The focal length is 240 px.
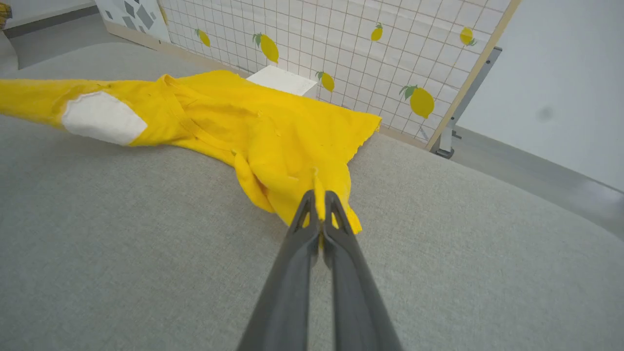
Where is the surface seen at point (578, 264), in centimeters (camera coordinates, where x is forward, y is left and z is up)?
(26.6, -31.3, -10.5)

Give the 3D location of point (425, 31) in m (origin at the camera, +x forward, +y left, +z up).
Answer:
(0.629, -0.300, 0.384)

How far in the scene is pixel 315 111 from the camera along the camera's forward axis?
34.9 cm

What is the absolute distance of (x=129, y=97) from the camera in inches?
10.29

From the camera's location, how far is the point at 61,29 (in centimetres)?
129.7

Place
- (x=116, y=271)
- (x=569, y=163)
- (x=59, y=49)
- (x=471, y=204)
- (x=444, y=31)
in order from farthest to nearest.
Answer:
(x=59, y=49) → (x=569, y=163) → (x=444, y=31) → (x=471, y=204) → (x=116, y=271)

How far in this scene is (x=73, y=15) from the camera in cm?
138.0

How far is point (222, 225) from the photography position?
0.23 metres

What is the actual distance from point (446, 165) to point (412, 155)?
0.05 meters

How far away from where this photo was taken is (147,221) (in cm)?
22.8

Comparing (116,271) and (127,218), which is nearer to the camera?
(116,271)

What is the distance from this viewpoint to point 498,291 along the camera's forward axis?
227mm

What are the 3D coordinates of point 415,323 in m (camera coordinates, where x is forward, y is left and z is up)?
(0.198, -0.086, -0.124)

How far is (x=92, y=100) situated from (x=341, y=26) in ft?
2.26

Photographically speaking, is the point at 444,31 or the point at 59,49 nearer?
the point at 444,31

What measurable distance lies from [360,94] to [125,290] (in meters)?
0.81

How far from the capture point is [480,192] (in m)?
0.32

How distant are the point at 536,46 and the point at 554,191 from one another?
1.717 ft

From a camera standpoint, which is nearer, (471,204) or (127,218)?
(127,218)

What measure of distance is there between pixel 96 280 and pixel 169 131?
0.16 metres

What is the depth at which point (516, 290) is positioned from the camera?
230 mm

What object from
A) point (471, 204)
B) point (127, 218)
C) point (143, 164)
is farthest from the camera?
point (471, 204)

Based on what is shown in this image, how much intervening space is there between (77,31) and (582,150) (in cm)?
242.5
